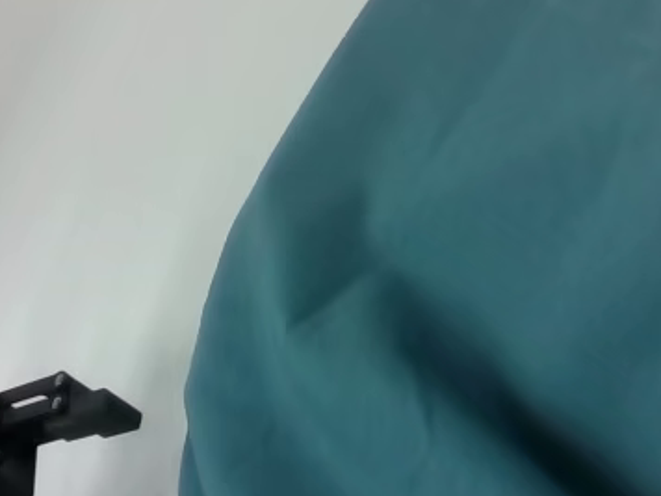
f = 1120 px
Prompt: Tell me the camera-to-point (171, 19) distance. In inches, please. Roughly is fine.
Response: 22

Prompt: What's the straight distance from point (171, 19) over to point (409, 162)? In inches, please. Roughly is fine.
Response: 10

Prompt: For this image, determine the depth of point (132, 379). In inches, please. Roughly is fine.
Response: 20

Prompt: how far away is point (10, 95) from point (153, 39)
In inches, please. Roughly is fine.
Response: 7

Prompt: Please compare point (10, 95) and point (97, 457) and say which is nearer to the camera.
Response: point (97, 457)

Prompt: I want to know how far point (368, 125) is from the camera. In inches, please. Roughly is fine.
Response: 15

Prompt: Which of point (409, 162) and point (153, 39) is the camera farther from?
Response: point (153, 39)

